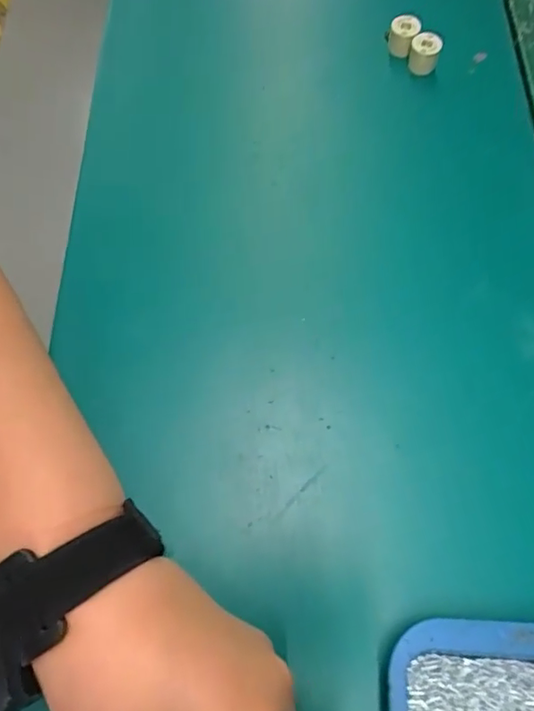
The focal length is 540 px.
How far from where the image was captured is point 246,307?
1.921 ft

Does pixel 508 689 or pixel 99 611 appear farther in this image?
pixel 508 689

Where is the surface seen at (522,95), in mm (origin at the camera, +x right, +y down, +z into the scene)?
(175, -178, 366)

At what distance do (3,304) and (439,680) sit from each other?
261 mm

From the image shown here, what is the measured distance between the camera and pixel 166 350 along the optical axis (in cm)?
61.3

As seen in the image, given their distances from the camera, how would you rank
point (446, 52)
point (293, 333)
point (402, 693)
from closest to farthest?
point (402, 693), point (446, 52), point (293, 333)

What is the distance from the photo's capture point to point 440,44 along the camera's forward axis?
36.7 centimetres

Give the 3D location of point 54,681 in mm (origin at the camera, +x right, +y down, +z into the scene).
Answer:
(-72, 110, 182)

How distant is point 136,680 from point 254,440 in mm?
435

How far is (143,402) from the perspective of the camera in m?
0.628

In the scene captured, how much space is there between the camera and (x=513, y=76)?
37.3 cm

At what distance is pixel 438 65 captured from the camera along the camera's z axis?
379 mm

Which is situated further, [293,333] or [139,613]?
[293,333]

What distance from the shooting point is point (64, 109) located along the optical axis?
3.820 feet

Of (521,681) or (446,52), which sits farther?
(446,52)

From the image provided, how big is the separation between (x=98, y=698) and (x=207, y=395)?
1.494 ft

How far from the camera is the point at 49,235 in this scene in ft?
4.414

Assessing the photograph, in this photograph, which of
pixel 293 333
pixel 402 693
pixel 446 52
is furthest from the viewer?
pixel 293 333

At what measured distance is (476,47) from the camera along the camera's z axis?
388 mm

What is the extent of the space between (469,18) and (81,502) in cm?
42.6

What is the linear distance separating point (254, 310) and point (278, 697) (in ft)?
1.406

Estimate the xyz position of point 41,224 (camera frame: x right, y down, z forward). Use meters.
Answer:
(-0.554, -0.323, 1.318)

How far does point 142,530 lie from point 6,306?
0.423 feet
